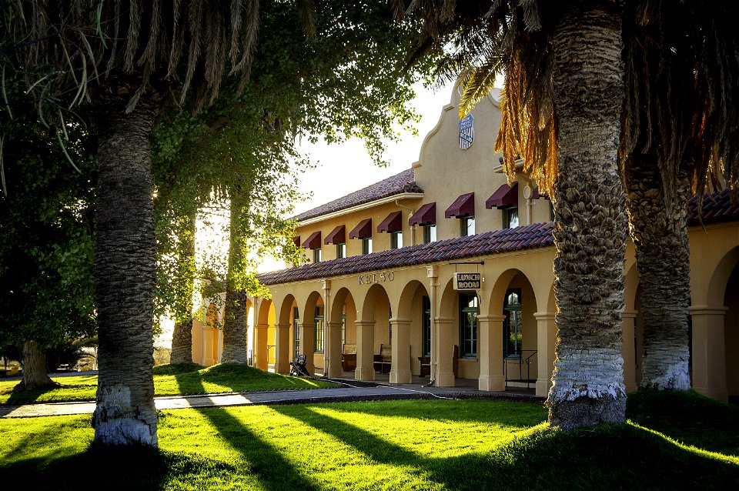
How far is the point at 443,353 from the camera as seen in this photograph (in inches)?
886

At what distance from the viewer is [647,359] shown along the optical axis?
12.5m

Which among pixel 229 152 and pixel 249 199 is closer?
pixel 229 152

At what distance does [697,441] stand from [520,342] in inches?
533

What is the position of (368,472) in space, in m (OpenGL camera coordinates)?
(-0.01, -2.64, -9.22)

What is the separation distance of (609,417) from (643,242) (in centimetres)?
433

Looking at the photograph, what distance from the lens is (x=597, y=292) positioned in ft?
30.4

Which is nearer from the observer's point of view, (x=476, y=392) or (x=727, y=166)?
(x=727, y=166)

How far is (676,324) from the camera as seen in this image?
40.1 feet

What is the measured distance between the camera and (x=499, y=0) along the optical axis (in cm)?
994

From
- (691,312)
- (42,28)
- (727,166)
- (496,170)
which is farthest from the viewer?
(496,170)

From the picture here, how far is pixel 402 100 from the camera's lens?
46.1 ft

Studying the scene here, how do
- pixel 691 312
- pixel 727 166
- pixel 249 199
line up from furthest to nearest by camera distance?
1. pixel 249 199
2. pixel 691 312
3. pixel 727 166

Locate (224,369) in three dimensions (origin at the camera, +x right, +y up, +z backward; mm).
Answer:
(-4535, -3885, -24766)

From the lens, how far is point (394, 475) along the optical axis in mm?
8852

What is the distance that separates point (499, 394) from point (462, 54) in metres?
8.88

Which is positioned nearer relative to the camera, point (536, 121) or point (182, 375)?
point (536, 121)

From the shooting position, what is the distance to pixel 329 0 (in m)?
12.2

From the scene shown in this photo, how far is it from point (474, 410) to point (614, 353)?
6012mm

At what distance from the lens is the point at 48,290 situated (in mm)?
11859

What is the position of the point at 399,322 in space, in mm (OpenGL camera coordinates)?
(915, -2387, -24453)

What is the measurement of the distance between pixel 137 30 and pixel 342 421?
288 inches

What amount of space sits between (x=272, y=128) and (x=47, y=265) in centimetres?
570
